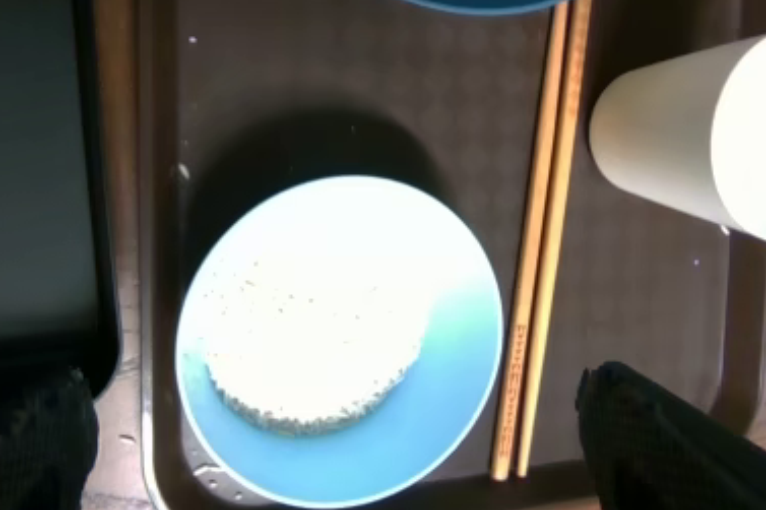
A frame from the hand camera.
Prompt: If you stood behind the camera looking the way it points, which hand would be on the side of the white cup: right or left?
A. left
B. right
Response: B

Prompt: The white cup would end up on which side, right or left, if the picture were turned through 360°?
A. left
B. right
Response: B

